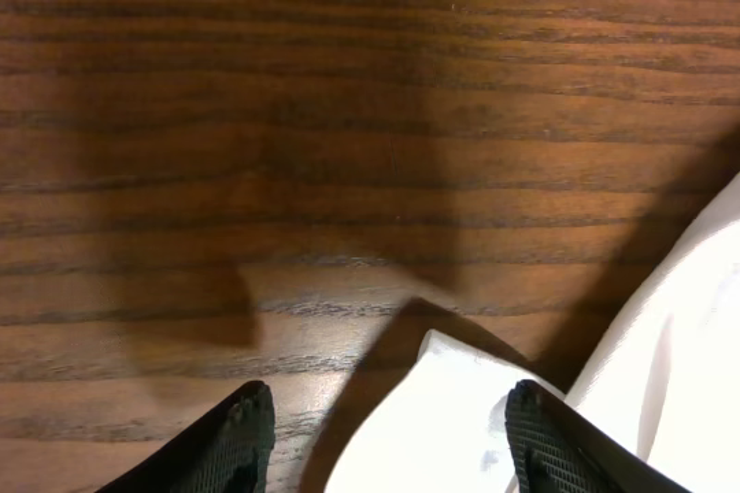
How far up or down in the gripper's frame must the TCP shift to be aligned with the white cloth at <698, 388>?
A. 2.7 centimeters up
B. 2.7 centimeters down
B

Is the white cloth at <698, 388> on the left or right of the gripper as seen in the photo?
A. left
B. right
B

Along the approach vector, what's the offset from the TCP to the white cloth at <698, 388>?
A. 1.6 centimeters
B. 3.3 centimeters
B

